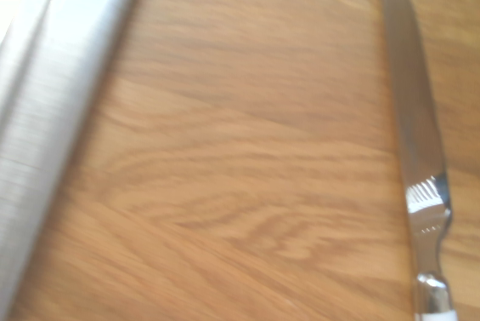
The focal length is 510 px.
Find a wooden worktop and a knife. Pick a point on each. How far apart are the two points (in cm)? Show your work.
Wooden worktop: pixel (234, 199), depth ≈ 21.0 cm
Knife: pixel (421, 140), depth ≈ 20.8 cm
Offset in the image plane ≈ 7.8 cm
Depth offset = 21.0 − 20.8 = 0.2 cm
Total distance = √(offset in the image plane² + depth offset²) = √(7.8² + 0.2²) = 7.8 cm
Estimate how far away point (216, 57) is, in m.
0.21
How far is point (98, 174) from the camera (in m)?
0.21
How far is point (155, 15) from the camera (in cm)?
21.3
